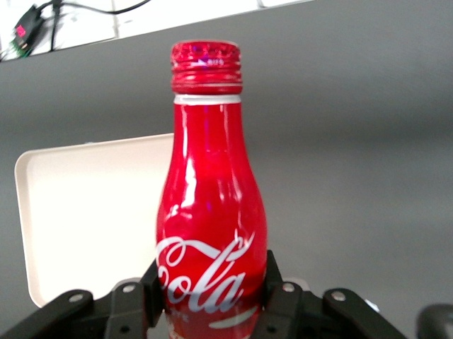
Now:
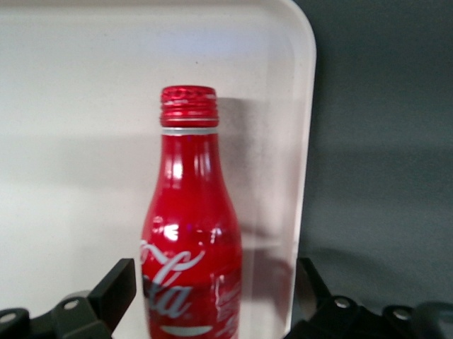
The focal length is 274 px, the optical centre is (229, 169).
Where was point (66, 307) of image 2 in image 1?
on the gripper
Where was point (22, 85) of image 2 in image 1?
[123, 173]
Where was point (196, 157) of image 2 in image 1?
moved
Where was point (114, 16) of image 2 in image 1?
[159, 142]
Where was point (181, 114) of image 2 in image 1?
moved
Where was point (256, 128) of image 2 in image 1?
hidden
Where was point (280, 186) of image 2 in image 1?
hidden
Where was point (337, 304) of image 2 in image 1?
on the gripper
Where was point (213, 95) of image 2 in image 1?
moved
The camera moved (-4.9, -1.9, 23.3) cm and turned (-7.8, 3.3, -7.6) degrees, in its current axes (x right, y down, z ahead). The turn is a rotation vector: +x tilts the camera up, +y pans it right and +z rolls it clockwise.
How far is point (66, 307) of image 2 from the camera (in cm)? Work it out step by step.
In image 1: it moves with the camera, so can't triangulate
Estimated depth: about 9.4 cm
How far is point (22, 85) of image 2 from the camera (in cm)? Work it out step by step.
In image 1: (123, 173)
Lens distortion: small
With the camera's turn undone = (123, 173) rotated by (7.8, -3.3, 7.6) degrees = (106, 120)
Disparity in x = 106 - 22 = 84 px
Pixels from centre = 106 - 229 = -123 px
Depth = (focal length * move right - pixels from centre * move ahead) / disparity = (274 * (-4.9) - (-123) * 23.3) / 84 = (-1342.6 - (-2865.9)) / 84 = 1523.3 / 84 = 18.1 cm
